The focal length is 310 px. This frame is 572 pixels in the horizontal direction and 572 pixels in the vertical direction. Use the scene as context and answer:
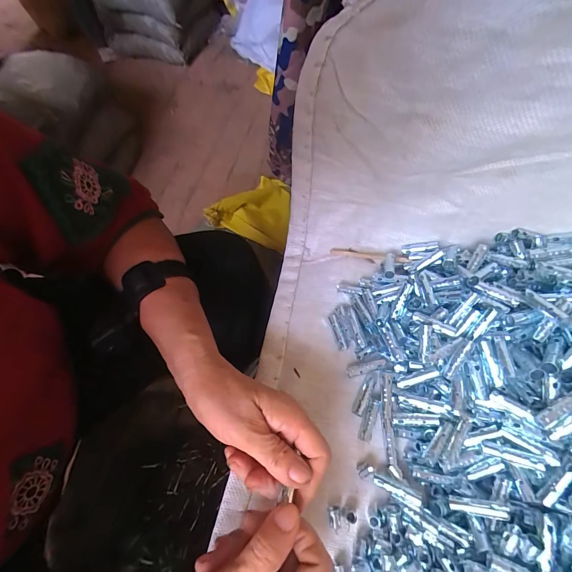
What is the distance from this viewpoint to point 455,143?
0.242 m

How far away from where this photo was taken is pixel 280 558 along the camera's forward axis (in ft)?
0.596

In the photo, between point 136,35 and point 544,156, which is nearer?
point 544,156

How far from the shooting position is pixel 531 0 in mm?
160

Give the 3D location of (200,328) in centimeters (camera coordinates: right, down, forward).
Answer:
(-7.3, 3.7, 26.5)

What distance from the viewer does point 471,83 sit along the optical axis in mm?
207

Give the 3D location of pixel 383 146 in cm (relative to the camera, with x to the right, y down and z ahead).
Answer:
(8.6, -12.3, 27.1)

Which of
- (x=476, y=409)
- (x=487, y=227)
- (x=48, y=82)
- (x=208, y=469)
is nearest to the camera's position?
(x=476, y=409)

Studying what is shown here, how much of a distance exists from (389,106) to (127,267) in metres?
0.271

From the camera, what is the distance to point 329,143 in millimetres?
290

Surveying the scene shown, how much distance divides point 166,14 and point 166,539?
7.271 feet

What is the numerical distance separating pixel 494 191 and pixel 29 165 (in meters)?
0.387

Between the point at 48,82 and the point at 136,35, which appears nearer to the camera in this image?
the point at 48,82

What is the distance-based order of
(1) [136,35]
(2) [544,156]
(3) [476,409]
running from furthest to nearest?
1. (1) [136,35]
2. (3) [476,409]
3. (2) [544,156]

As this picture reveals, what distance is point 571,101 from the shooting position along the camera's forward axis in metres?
0.193

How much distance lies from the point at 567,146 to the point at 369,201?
159 mm

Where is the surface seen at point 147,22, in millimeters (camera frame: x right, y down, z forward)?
(-792, -1506, 1757)

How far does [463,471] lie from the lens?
0.835 feet

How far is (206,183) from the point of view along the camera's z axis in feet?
4.961

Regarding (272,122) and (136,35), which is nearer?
(272,122)

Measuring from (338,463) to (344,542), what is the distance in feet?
0.184

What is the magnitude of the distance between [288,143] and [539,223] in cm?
29.1

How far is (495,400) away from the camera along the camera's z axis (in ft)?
0.844
